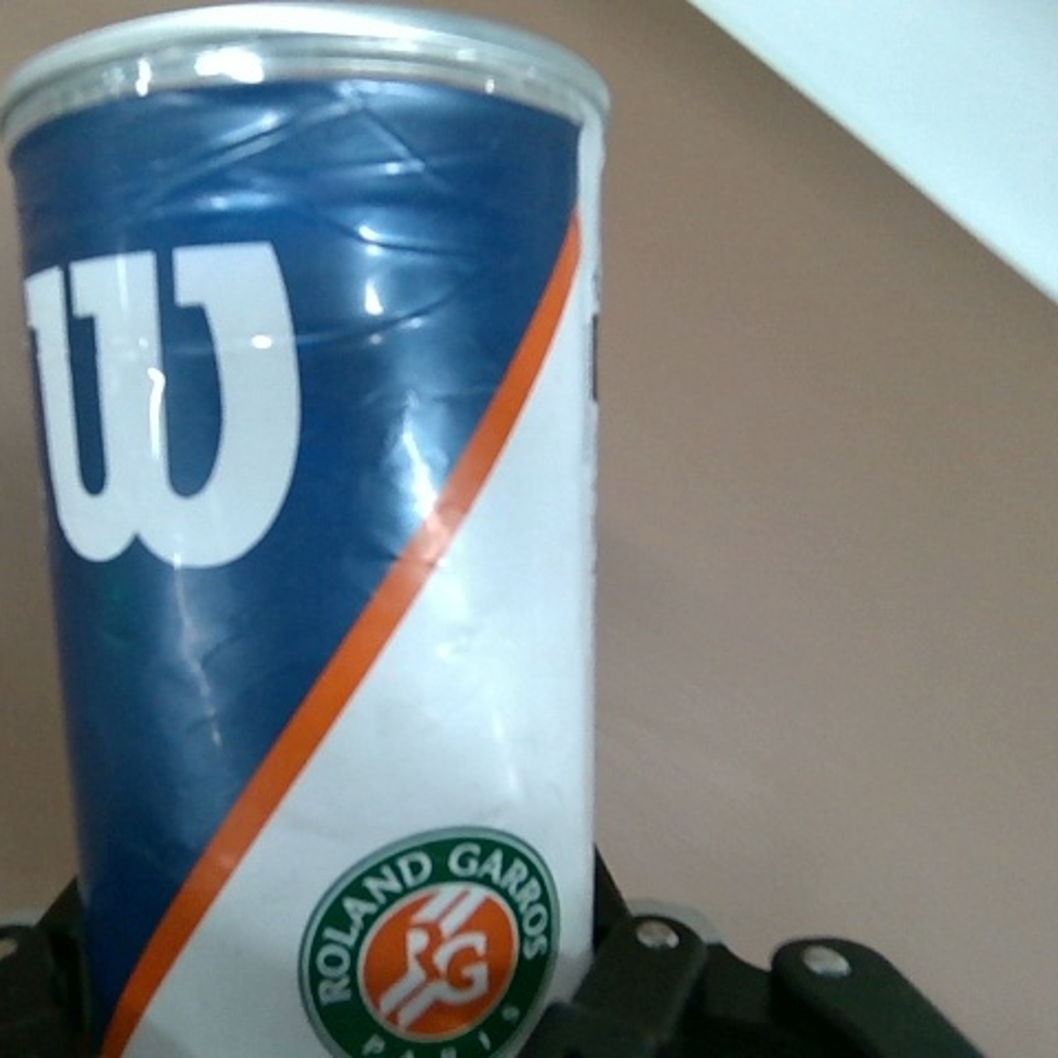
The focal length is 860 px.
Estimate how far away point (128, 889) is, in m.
0.096
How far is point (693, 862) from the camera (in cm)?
28.8
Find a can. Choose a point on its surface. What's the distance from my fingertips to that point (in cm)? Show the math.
Where the fingertips would meet: pixel (352, 843), depth ≈ 16.4 cm
Can: pixel (311, 219), depth ≈ 8.2 cm
Ahead = object depth - fingertip depth = 8.2 - 16.4 = -8.2 cm
Right of the fingertips ≈ 0.1 cm
Down from the fingertips ≈ -9.0 cm
Straight-line distance = √(ahead² + right² + down²) = √((-8.2)² + 0.1² + (-9.0)²) = 12.2 cm
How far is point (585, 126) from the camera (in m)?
0.096
